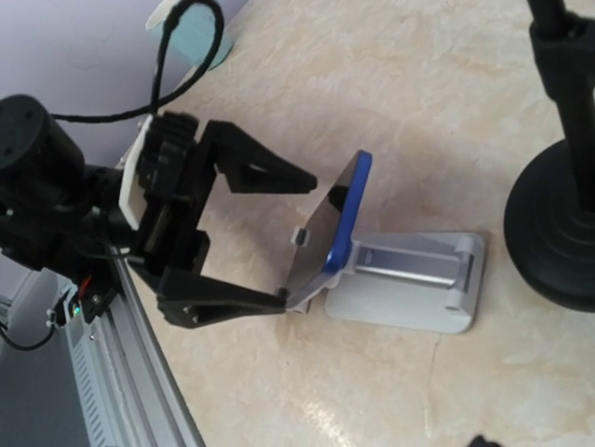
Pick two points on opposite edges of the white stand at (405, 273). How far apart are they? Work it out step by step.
Real span ≈ 6.6 cm
Opposite edges: (399, 326), (411, 233)
Span in the image = sqrt((411 - 399)^2 + (326 - 233)^2) = 94 px
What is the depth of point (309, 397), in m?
0.318
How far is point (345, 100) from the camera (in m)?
0.448
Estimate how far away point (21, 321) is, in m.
0.723
